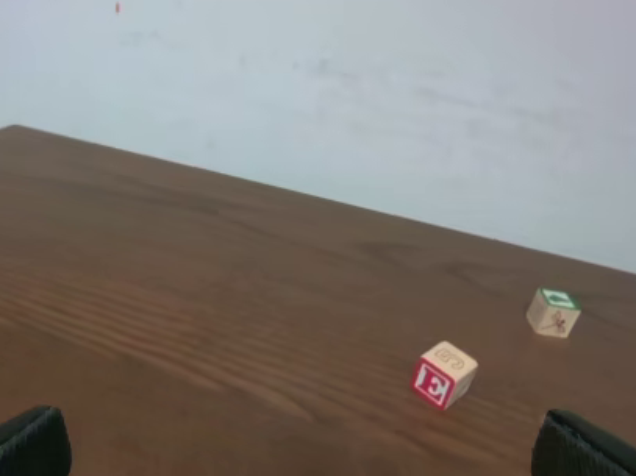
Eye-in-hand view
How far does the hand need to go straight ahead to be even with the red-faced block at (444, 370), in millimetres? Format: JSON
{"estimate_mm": 200}

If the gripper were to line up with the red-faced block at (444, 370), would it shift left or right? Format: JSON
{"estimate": "right"}

